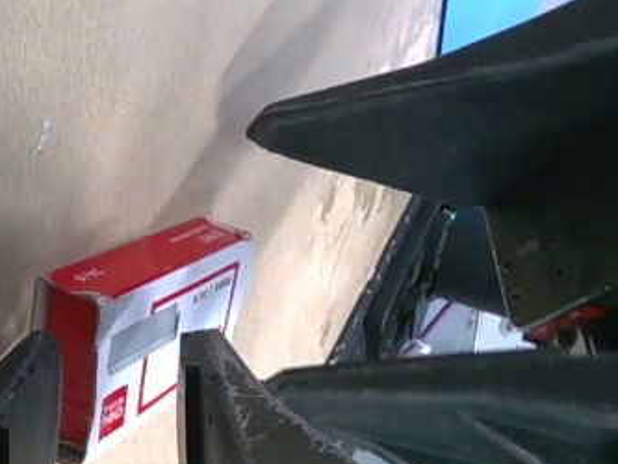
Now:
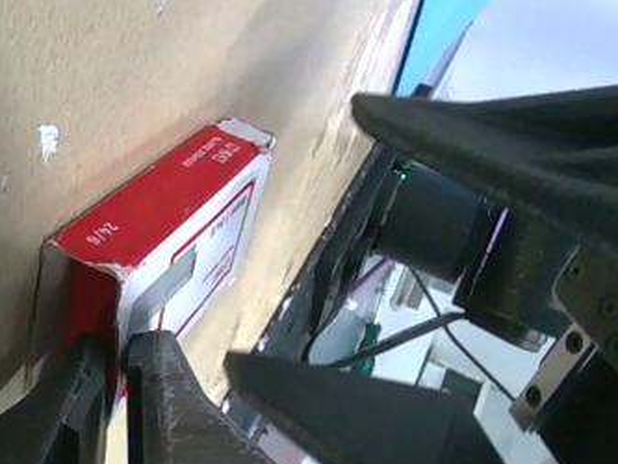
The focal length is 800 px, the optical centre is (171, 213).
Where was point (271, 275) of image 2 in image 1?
[300, 344]
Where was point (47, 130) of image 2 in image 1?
out of view
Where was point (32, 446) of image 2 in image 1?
on the gripper
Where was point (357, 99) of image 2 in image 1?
moved
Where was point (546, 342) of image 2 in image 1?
out of view
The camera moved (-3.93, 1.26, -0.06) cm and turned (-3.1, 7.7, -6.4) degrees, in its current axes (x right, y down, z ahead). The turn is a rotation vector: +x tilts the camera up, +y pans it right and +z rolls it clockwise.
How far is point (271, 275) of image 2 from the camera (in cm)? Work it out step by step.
Match in image 1: (300, 344)
Lens distortion: small
With the camera's turn undone = (300, 344) rotated by (3.1, -7.7, 6.4) degrees = (178, 306)
Shift in x = 178 - 271 = -93 px
Pixels from centre = 178 - 171 = 7 px
Depth = (focal length · move right - pixels from centre · move ahead) / shift = (800 · (-3.93) - 7 · (-0.06)) / (-93) = (-3144 - (-0.42)) / (-93) = -3143.58 / (-93) = 33.8 cm
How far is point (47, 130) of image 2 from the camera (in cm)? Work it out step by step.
Match in image 1: out of view, so can't triangulate
Depth ≈ 12.2 cm
